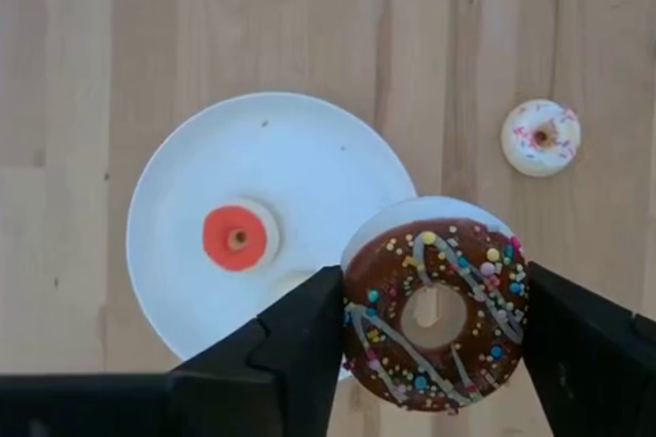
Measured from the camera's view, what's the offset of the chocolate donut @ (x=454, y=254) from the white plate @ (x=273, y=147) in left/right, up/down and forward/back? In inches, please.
3.5 to the right, 1.8 down, 8.1 back
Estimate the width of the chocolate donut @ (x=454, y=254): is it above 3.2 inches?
no
